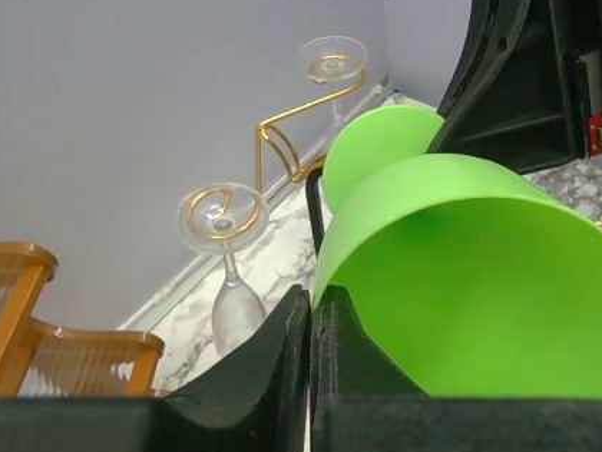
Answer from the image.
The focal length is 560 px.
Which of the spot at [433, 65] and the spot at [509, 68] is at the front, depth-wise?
spot at [509, 68]
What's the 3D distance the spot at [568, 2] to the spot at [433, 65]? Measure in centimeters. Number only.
73.1
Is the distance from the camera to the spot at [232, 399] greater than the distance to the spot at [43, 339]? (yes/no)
no
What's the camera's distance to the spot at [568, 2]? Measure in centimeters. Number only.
23.8
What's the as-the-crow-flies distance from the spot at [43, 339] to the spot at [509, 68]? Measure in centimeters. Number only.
47.3
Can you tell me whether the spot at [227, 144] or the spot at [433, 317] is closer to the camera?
spot at [433, 317]
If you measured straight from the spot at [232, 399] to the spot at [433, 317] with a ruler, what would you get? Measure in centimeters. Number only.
12.9
